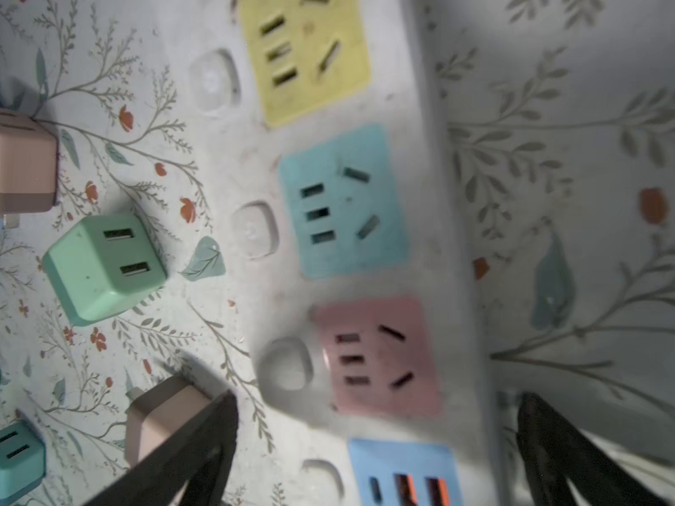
which direction does the teal plug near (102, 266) need to be dragged to reach the blue square socket block near (338, 181), right or left? -> right
If someone dragged the blue square socket block near (338, 181) to the teal plug, would that drag bring the object closer to the camera or farther from it? -> farther
which way does the teal plug move in the image to get to the blue square socket block near (338, 181), up or down? -> up
